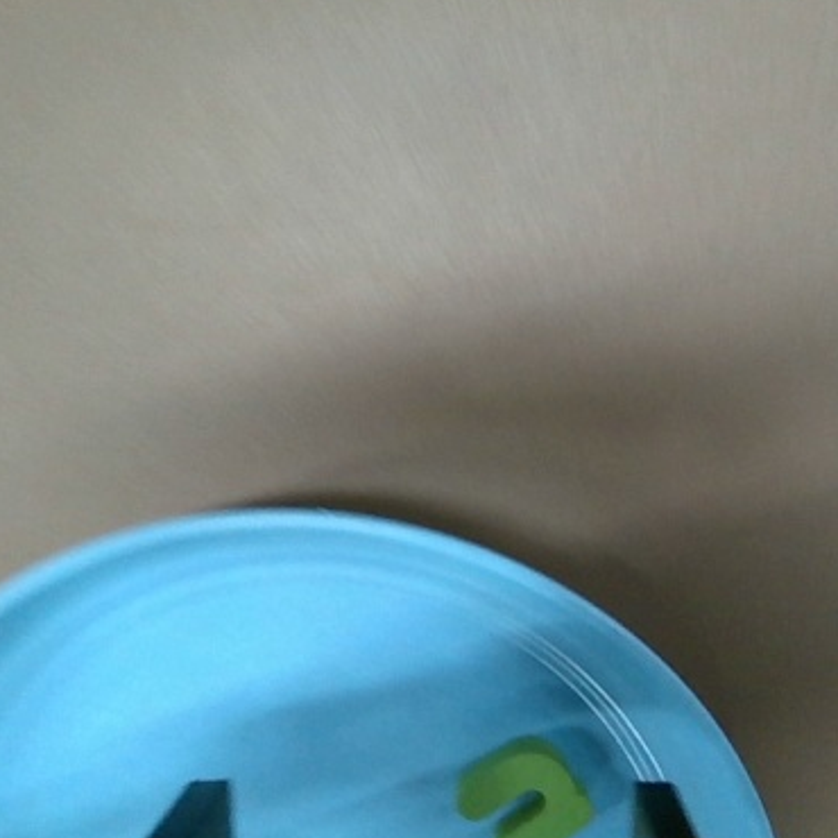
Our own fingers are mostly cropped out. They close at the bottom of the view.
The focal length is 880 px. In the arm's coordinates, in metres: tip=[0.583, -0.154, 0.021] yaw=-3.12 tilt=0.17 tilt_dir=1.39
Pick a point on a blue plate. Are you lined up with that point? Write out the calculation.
Blue plate: pixel (98, 655)
Where the gripper would land: (441, 752)
Offset right in the picture ≈ -0.069 m
Offset up in the picture ≈ 0.025 m
Picture right, in the arm's axes = (cos(yaw), sin(yaw)) = (cos(-3.12), sin(-3.12)) = (-1.000, -0.022)
Picture up, in the arm's axes = (-sin(yaw), cos(yaw)) = (0.022, -1.000)
Move = offset right · picture right + offset up · picture up = -0.069 · (-1.000, -0.022) + 0.025 · (0.022, -1.000) = (0.070, -0.023) m
Target = tip + move = (0.583, -0.154) + (0.070, -0.023) = (0.653, -0.177) m
Distance to move = √(0.070² + (-0.023)²) = 0.074 m
Lined up (within 0.02 m)? 0.074 ≥ 0.02, so no
